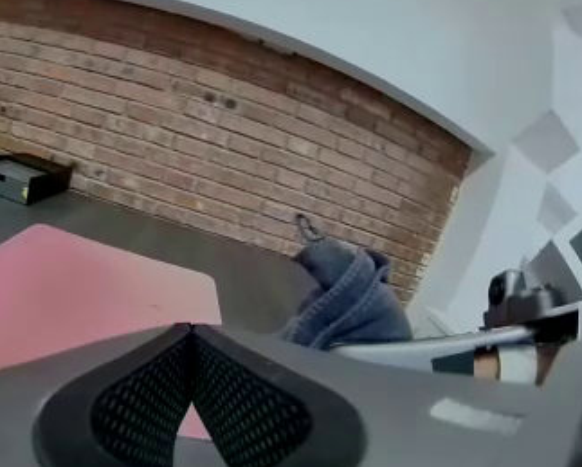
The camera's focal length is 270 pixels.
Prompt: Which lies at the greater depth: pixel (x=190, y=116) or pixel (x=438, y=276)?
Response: Pixel (x=438, y=276) is the more distant one.

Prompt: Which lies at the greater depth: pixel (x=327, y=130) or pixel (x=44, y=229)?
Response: Pixel (x=327, y=130) is the more distant one.

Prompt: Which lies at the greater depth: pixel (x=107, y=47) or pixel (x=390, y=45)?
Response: Pixel (x=390, y=45) is the more distant one.

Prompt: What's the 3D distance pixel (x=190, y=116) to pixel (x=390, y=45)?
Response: Just about 70.1cm.

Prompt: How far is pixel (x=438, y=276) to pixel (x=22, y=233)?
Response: It's about 150.6cm.

